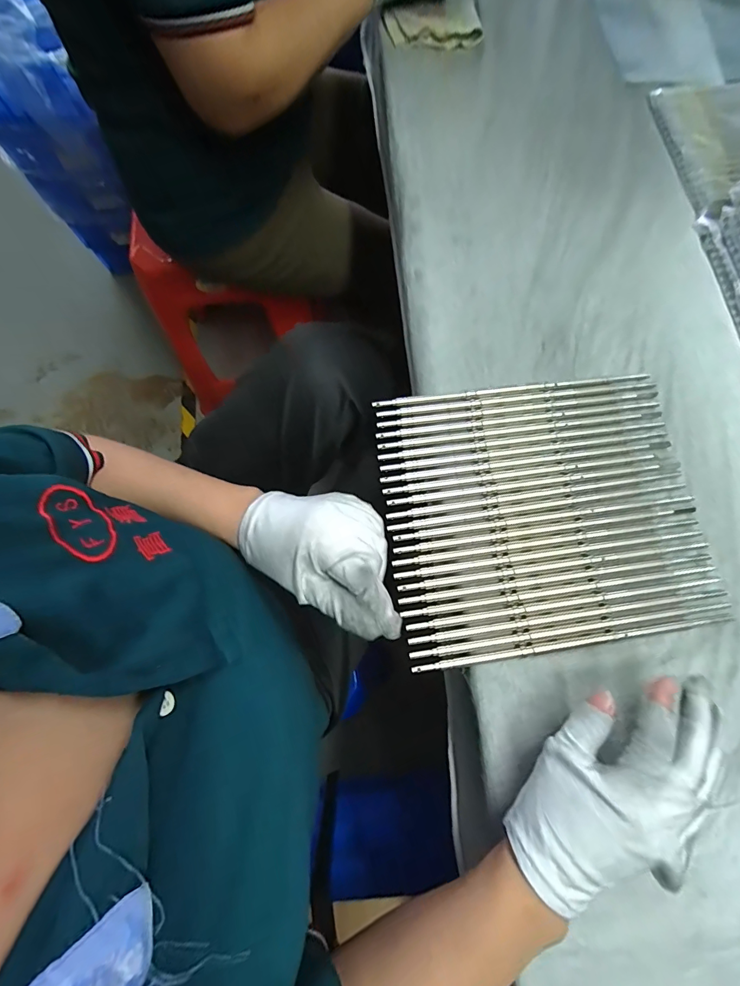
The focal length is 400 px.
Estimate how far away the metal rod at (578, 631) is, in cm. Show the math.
Edges: (405, 637), (728, 620)
Actual size ~ 25.0 cm
Apparent size = sqrt((728 - 405)**2 + (637 - 620)**2) = 323 px
Depth = focal length * actual size / apparent size = 400 * 25.0 / 323 = 31.0 cm
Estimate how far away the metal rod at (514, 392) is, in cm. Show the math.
Edges: (373, 406), (652, 381)
Actual size ~ 25.3 cm
Apparent size = sqrt((652 - 373)**2 + (406 - 381)**2) = 280 px
Depth = focal length * actual size / apparent size = 400 * 25.3 / 280 = 36.1 cm
